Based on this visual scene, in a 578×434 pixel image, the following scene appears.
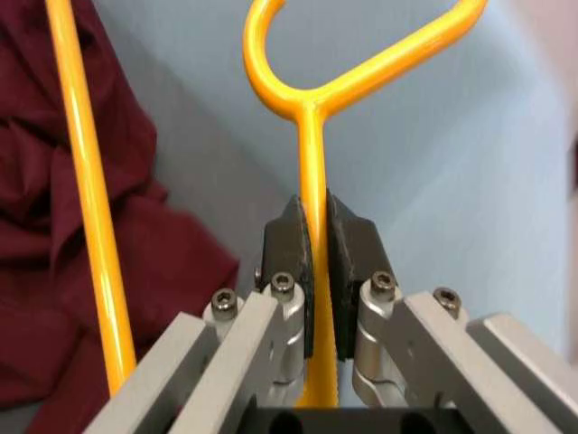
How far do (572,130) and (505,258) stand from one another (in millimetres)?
186

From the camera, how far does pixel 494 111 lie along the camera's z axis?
377 millimetres

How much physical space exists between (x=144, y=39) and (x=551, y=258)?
1.821 feet

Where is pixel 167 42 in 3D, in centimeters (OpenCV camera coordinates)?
(-18.4, -20.6, 45.0)

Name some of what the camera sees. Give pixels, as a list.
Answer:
- yellow hanger [309,153]

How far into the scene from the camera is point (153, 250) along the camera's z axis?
0.286 meters

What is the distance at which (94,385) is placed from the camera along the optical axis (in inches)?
8.80

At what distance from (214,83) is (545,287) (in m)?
0.447

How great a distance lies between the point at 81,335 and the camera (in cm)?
23.0

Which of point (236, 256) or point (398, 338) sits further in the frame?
point (236, 256)

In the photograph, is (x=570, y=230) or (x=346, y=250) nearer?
(x=346, y=250)

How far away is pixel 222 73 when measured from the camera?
45.2 cm

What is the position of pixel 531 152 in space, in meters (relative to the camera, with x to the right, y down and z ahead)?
(0.279, -0.057, 0.329)

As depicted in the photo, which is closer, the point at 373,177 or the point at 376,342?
the point at 376,342

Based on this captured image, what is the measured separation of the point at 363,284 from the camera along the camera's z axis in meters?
0.090

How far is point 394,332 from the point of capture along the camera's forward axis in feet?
0.259

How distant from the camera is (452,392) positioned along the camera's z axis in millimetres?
60

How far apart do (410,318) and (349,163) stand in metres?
0.408
